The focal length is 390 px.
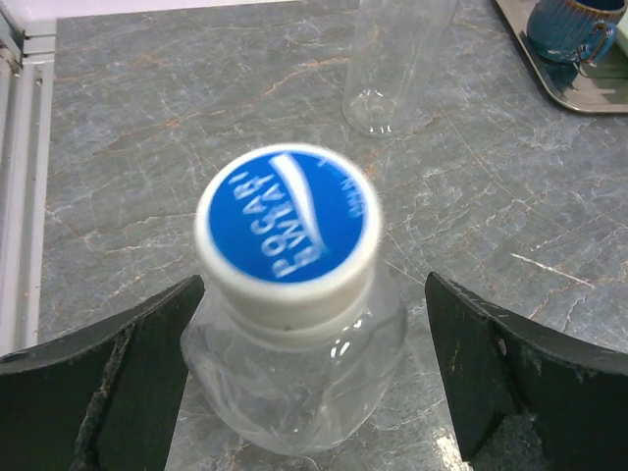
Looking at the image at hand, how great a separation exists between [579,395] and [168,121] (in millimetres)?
361

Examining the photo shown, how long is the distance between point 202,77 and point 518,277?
0.341 metres

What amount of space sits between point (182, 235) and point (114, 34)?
0.863 feet

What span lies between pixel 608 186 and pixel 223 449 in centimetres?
39.2

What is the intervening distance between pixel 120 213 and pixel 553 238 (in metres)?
0.352

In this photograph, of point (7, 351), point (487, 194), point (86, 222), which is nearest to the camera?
point (7, 351)

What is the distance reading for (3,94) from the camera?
0.377 m

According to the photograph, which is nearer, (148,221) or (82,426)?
(82,426)

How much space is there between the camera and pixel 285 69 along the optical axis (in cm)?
39.5

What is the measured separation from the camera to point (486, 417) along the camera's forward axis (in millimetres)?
93

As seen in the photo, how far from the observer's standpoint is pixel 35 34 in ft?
1.341

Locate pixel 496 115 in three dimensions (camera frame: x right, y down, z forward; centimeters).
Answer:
(18.0, -12.5, 39.0)

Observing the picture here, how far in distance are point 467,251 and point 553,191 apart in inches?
4.55

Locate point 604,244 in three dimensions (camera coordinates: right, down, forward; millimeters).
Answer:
(241, 6, 321)

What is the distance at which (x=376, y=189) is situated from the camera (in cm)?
32.8

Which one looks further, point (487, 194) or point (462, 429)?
point (487, 194)

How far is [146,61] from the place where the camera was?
15.09 inches

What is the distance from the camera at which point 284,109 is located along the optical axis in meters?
0.366

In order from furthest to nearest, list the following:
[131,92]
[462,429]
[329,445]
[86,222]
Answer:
[131,92] → [86,222] → [329,445] → [462,429]

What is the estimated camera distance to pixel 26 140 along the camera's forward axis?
1.089 ft

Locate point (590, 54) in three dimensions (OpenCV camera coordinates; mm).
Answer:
(289, -196, 406)

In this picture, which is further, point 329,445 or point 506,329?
point 329,445

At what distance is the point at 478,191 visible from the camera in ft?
1.106
